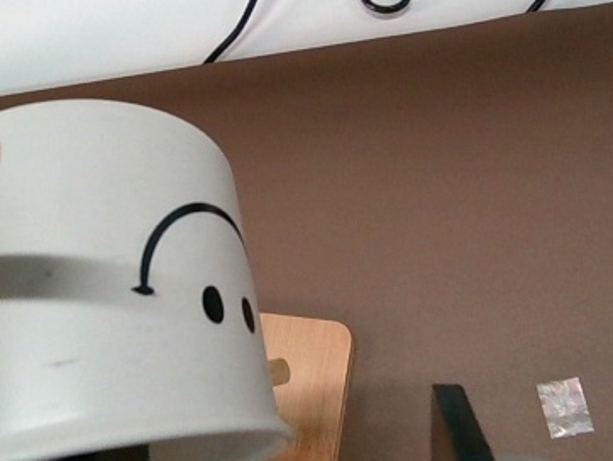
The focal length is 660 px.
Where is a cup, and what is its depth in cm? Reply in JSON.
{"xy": [78, 317], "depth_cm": 13.3}
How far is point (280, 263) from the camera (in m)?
0.441
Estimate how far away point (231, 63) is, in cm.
53.3
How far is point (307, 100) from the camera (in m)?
0.500
